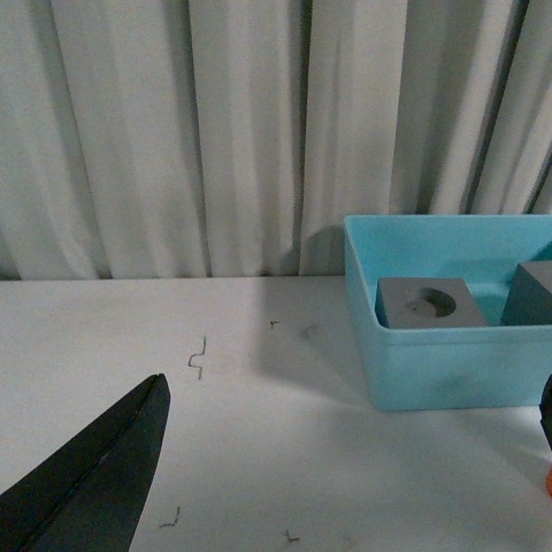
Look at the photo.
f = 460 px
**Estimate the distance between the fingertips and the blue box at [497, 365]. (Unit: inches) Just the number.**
13.3

